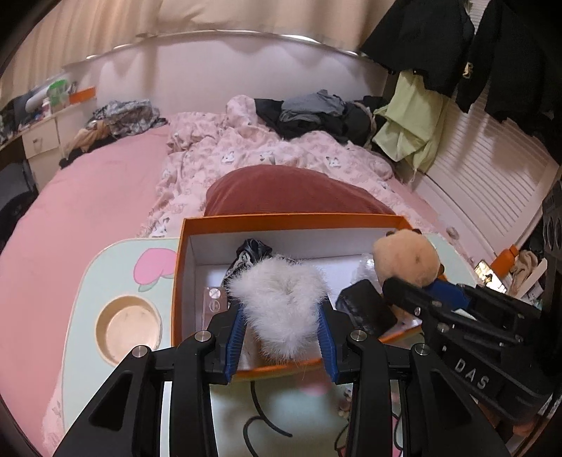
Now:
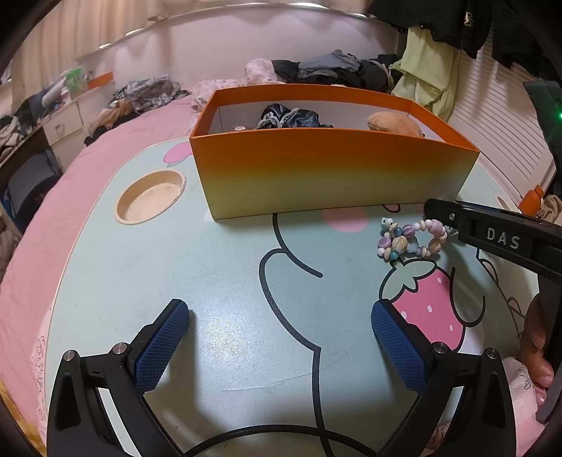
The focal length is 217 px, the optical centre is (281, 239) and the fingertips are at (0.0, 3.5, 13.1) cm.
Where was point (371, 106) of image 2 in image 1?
[357, 228]
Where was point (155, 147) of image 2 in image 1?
[125, 244]
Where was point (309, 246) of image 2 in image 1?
[282, 412]
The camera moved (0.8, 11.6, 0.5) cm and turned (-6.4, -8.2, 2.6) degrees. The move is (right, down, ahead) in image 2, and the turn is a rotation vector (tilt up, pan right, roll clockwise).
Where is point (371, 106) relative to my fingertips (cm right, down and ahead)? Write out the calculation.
Match in image 1: (357, 228)
Lens distortion: too large to triangulate
Depth ≈ 20.4 cm
Right of the camera ≈ 10.6 cm
Down from the camera ≈ -15.6 cm
From the fingertips = (right, down, depth) − fingertips = (10.6, -15.6, 20.4) − (0.0, 3.5, 13.1) = (10.6, -19.1, 7.3) cm
If I closed now, would that point be between the fingertips? no
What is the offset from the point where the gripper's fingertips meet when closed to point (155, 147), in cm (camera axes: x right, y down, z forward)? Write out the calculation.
Match in image 1: (125, 244)
Lens distortion: too large to triangulate
Depth ≈ 24.1 cm
Right of the camera ≈ -17.3 cm
Down from the camera ≈ -12.5 cm
From the fingertips = (right, down, depth) − fingertips = (-17.3, -12.5, 24.1) − (0.0, 3.5, 13.1) = (-17.3, -16.0, 11.0) cm
If I closed now, would that point be between the fingertips? no
